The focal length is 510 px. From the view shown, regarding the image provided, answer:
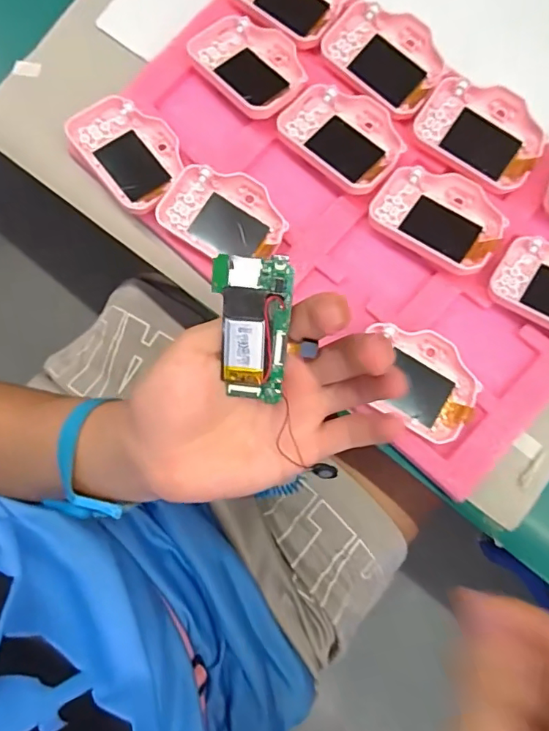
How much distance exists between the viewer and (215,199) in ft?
1.19

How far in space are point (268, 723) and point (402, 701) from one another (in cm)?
93.0

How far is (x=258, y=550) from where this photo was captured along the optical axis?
17.65 inches

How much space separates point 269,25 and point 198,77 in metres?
0.06

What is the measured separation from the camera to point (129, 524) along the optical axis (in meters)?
0.41

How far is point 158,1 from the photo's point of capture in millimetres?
420

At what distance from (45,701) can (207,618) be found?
190mm

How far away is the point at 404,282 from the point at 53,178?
10.88 inches

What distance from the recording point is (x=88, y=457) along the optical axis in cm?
30.4

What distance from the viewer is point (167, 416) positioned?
25.6cm

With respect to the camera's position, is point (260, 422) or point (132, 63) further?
point (132, 63)

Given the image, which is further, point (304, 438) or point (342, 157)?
point (342, 157)

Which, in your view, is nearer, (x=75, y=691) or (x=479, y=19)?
(x=75, y=691)

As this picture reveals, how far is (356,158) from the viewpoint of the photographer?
35.9cm

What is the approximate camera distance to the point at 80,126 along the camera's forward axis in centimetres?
36.2

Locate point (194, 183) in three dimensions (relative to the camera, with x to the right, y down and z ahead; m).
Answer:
(-0.056, -0.126, 0.356)

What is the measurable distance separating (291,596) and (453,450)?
8.00 inches

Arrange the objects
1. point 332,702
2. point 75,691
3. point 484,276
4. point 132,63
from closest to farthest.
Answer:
point 75,691 < point 484,276 < point 132,63 < point 332,702

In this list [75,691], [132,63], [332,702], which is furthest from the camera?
[332,702]

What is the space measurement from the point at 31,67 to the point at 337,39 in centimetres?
23.7

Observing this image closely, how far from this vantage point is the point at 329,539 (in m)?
0.47

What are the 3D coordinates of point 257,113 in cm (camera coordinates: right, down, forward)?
(-1.2, -17.6, 35.7)

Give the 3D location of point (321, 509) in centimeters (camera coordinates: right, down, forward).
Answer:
(4.4, 13.3, 47.3)
